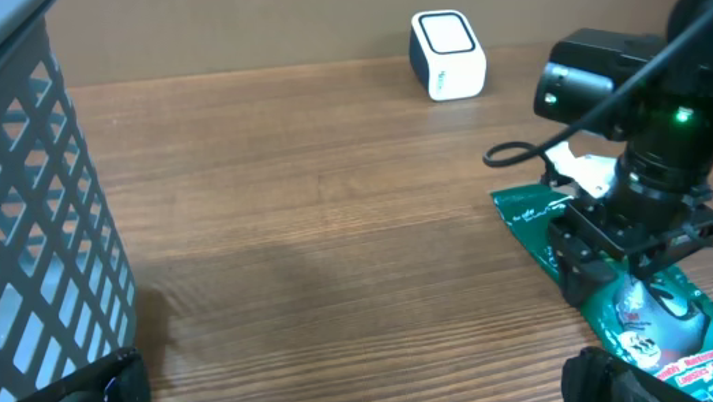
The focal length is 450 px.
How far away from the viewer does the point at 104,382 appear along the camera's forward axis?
8.0 cm

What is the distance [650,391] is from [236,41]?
720mm

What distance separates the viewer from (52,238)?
0.233 meters

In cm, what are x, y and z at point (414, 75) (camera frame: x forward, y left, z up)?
(70.9, -9.3, 19.8)

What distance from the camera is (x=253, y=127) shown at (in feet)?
1.993

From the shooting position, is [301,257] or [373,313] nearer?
[373,313]

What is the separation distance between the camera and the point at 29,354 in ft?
0.670

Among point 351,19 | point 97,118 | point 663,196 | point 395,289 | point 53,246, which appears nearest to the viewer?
point 53,246

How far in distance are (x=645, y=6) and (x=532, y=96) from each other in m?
0.358

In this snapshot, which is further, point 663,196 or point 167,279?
point 167,279

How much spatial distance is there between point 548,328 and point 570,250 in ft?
0.259

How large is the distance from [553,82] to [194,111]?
48.6 centimetres

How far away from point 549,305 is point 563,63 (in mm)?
216

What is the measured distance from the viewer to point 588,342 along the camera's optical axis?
37.9cm

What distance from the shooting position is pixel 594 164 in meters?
0.395

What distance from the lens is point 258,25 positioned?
683 mm

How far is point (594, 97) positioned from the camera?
312 mm

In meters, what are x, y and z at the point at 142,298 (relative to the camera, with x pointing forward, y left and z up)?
(0.408, 0.197, -0.090)

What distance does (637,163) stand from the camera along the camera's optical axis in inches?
12.39

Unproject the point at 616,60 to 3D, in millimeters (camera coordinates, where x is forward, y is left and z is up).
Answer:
(297, -176, 94)

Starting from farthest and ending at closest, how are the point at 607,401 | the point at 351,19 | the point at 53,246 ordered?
the point at 351,19
the point at 53,246
the point at 607,401

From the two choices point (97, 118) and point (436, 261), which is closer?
point (436, 261)

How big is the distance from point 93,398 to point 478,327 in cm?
35.6
